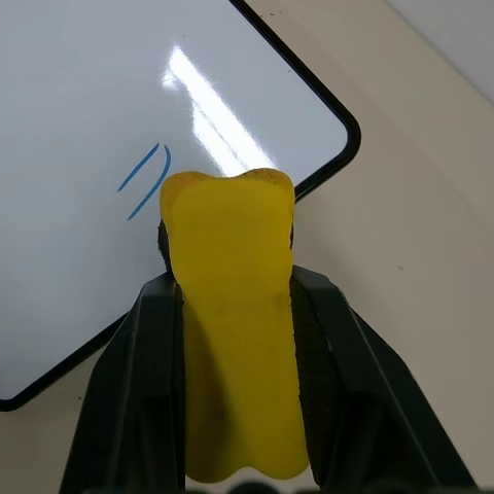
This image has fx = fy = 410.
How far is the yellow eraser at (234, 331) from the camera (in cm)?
9.0
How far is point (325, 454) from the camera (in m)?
0.069
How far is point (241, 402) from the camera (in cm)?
8.3
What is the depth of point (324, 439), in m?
0.069
